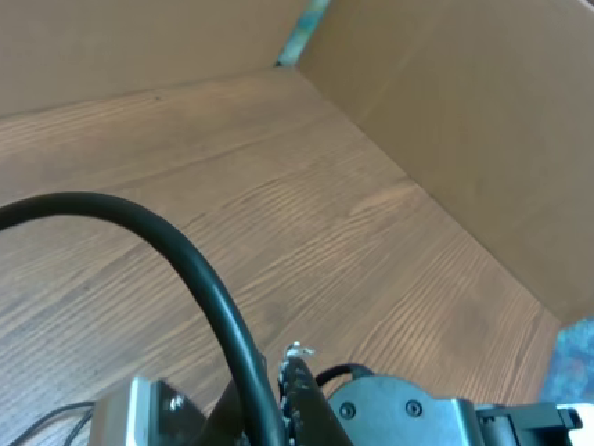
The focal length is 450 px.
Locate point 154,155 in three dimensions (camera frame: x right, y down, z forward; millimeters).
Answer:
(-216, -102, 671)

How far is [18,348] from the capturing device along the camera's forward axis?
1.406 feet

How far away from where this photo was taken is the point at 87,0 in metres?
0.56

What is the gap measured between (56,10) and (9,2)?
0.06 m

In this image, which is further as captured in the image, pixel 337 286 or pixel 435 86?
pixel 435 86

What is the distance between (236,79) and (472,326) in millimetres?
645

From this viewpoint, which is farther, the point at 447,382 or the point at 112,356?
the point at 447,382

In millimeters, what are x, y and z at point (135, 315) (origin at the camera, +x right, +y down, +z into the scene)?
(-184, 105, 506)

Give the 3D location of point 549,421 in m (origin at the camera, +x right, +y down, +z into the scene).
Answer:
(0.132, 0.104, 0.241)

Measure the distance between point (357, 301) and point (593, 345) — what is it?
0.56m

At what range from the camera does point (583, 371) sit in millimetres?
941

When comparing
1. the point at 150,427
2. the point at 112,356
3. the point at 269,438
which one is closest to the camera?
the point at 269,438

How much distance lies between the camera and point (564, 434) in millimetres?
235

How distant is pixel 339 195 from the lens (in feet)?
2.72

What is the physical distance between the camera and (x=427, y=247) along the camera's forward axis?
0.86 meters

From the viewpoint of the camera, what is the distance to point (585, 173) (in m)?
0.81

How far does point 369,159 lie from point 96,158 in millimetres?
552

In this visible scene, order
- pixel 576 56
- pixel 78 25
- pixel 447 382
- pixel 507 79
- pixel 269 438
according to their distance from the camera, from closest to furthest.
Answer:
pixel 269 438
pixel 78 25
pixel 447 382
pixel 576 56
pixel 507 79

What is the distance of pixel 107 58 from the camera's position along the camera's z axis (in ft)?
2.13

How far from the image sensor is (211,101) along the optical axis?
0.82 m

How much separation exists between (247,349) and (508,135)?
35.18 inches

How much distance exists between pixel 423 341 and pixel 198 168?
438 mm

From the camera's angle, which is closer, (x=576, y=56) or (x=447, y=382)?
(x=447, y=382)
